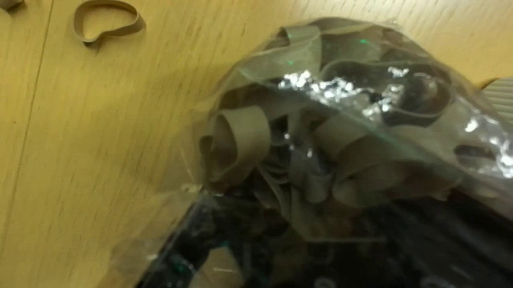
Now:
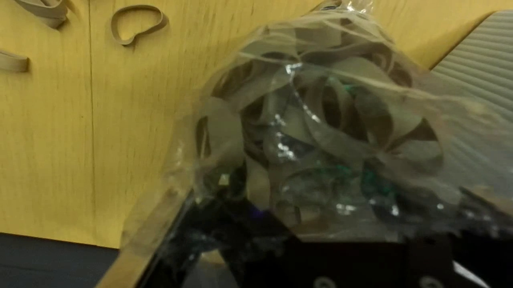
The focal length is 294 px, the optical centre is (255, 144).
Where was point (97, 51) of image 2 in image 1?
[52, 46]
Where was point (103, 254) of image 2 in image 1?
out of view
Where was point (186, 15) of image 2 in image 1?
[168, 23]
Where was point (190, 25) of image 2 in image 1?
[169, 35]
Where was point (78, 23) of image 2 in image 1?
[37, 9]
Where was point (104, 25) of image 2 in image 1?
[68, 17]
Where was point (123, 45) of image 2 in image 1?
[85, 44]
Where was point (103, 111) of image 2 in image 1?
[43, 118]
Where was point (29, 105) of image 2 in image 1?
out of view
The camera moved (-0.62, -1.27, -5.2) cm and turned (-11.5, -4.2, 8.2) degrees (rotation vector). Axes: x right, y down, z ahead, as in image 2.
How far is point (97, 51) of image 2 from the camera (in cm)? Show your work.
Same point in image 1: (52, 46)
Lens distortion: small
With the camera's turn undone = (52, 46) rotated by (11.5, 4.2, -8.2) degrees = (52, 13)
Shift in x = 52 − 97 = -45 px
Pixels from centre = 52 − 255 = -203 px
Depth = (focal length × move right − pixels from centre × move ahead) / shift = (294 × (-0.62) − (-203) × (-5.2)) / (-45) = (-182.28 − 1055.6) / (-45) = -1237.88 / (-45) = 27.5 cm
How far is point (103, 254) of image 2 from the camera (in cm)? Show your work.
Same point in image 1: out of view, so can't triangulate
Estimated depth ≈ 39.9 cm
